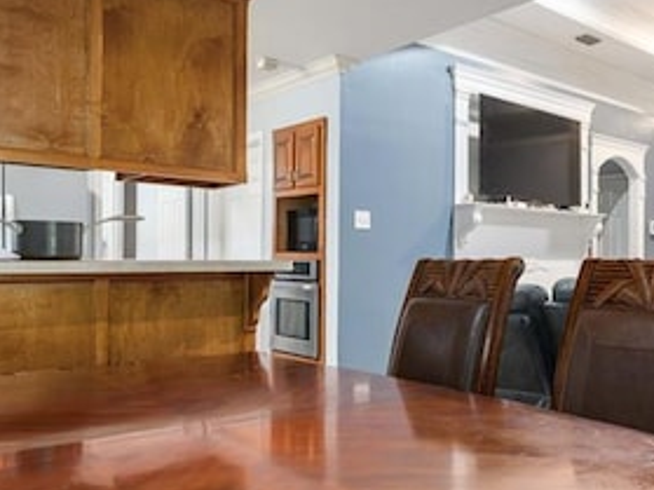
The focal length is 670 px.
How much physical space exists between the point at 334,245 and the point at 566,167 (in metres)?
2.34

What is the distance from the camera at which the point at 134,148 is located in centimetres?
289

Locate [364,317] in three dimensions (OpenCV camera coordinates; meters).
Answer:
(0.29, 0.50, 4.65)

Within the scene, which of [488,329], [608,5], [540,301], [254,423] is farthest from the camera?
[608,5]

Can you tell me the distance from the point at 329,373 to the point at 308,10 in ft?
8.83

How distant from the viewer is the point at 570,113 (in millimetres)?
5601

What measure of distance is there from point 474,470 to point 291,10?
11.1ft

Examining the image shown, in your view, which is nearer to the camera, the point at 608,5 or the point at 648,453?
the point at 648,453

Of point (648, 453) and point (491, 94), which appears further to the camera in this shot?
point (491, 94)

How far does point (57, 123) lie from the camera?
2.74 metres

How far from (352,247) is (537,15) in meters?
2.10

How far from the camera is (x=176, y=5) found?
2.98m

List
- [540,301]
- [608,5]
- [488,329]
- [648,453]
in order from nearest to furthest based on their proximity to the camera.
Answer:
1. [648,453]
2. [488,329]
3. [540,301]
4. [608,5]

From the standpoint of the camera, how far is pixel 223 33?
3.10 metres

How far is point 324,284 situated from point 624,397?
351 centimetres

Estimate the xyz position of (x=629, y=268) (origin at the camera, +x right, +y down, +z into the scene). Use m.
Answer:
(0.66, 0.05, 1.35)

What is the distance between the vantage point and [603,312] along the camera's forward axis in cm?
133

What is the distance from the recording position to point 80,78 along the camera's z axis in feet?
9.14

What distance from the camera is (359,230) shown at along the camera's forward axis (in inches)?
183

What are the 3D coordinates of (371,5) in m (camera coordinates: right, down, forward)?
(0.27, -1.29, 3.65)

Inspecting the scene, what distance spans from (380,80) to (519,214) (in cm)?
153

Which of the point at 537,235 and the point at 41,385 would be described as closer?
the point at 41,385

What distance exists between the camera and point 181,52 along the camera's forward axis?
9.82ft
